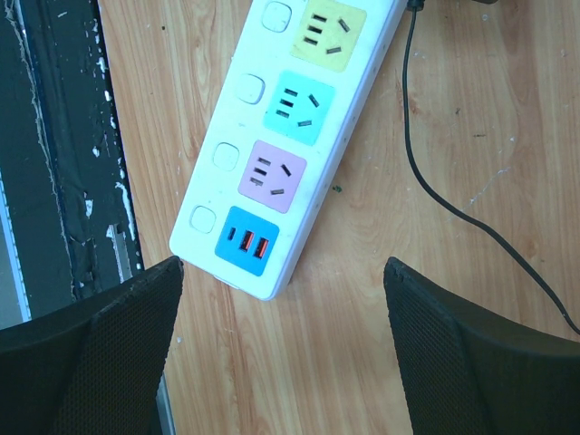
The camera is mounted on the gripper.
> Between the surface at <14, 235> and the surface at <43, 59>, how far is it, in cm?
Around 14.6 centimetres.
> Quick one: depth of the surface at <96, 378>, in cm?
Around 8.7 centimetres.
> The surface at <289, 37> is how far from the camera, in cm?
Around 21.5 centimetres.
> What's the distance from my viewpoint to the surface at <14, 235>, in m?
Around 0.329 metres.
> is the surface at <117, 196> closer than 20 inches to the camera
Yes.
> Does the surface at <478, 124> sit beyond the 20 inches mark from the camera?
No.
